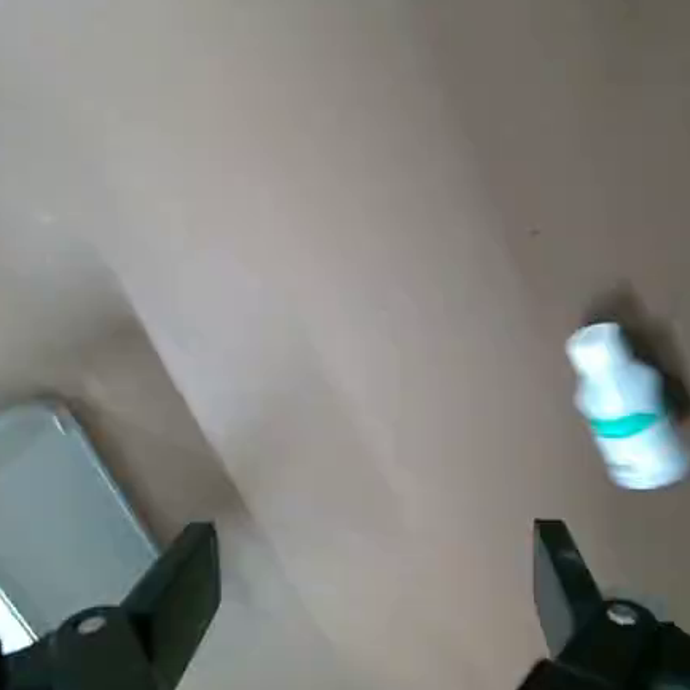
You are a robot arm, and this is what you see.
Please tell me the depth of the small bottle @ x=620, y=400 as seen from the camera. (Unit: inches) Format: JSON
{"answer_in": 14.0}
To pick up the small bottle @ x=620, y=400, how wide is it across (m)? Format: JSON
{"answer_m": 0.044}
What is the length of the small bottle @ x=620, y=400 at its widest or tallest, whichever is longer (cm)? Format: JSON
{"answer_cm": 10.5}
